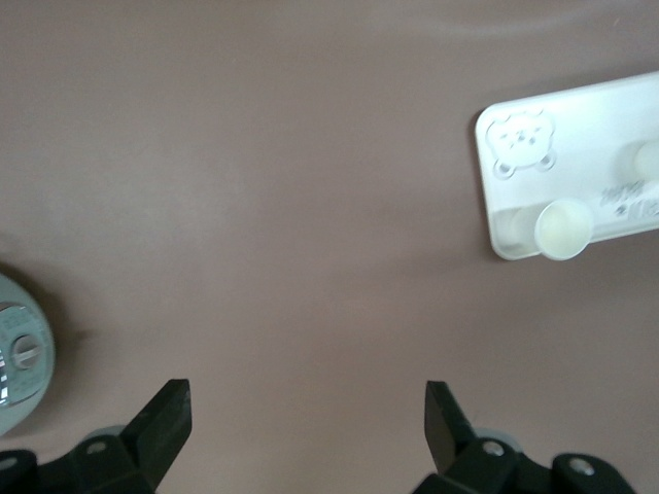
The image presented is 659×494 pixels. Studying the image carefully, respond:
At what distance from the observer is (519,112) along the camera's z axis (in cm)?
56.4

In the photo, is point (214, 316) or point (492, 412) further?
point (492, 412)

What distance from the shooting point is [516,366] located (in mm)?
613

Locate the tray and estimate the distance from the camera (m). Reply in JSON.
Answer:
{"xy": [587, 133], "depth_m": 0.576}

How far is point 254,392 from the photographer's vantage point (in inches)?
23.11

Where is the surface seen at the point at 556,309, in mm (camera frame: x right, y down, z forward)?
(343, 89, 607)

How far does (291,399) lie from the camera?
59.2cm

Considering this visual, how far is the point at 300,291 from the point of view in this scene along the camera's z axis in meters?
0.574

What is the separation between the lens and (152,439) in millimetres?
121

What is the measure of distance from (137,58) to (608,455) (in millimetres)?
923

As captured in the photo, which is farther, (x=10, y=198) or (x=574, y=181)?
(x=574, y=181)

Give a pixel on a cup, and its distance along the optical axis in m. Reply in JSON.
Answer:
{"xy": [562, 227], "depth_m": 0.505}

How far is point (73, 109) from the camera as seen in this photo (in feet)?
1.717

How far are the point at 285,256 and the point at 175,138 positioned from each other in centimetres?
21.9

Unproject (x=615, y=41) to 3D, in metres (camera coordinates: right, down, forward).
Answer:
(0.403, -0.300, 0.566)

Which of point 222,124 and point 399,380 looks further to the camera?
point 399,380

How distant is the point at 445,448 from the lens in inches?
4.85

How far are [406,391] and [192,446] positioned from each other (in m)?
0.330

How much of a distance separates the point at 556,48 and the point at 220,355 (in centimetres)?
65.0
